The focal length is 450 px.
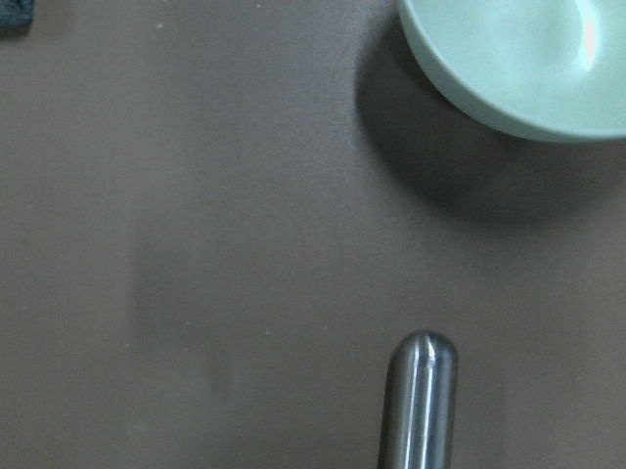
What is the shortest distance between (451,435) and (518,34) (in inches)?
6.85

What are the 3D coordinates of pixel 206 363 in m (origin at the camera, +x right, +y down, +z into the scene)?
(-0.047, 0.057, 0.197)

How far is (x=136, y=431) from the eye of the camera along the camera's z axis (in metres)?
0.195

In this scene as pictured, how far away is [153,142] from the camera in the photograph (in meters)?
0.206

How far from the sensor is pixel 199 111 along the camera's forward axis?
20.7 cm

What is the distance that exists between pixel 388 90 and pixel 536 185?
0.079 metres

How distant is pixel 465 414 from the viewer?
0.636ft

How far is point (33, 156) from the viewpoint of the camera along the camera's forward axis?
0.207 meters

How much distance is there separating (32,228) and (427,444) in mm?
193

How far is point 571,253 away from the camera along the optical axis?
7.84 inches

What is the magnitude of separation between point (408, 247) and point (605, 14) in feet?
0.443

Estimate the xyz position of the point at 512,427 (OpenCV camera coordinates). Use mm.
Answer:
(85, 83, 193)

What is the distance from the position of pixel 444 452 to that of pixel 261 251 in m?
0.111

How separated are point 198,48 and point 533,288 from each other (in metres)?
0.186

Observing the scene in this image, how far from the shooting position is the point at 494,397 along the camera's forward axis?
7.66 inches

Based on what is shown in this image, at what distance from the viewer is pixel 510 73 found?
0.648 ft

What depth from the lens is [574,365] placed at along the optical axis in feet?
0.641

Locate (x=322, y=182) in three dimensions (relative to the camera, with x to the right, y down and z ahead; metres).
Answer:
(0.004, -0.023, 0.203)
